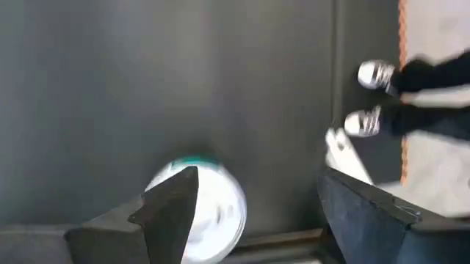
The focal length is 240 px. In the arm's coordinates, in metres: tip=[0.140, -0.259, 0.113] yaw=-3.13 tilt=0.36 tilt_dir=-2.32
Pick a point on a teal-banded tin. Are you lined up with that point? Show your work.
Teal-banded tin: pixel (202, 213)
Spot straight below the gripper: (216, 143)
Gap right in the image ≈ -0.020 m
Gap up in the image ≈ -0.048 m
Image right, in the arm's axes = (cos(yaw), sin(yaw)) = (cos(-3.13), sin(-3.13)) = (-1.000, -0.012)
Image up, in the arm's axes = (-sin(yaw), cos(yaw)) = (0.012, -1.000)
Move = gap right * image right + gap up * image up = -0.020 * (-1.000, -0.012) + (-0.048) * (0.012, -1.000) = (0.019, 0.048) m
New position = tip + move = (0.140, -0.259) + (0.019, 0.048) = (0.159, -0.211) m
Length of the move = sqrt(0.019^2 + 0.048^2) = 0.052 m
Lined up (within 0.02 m)? 0.052 >= 0.02, so no
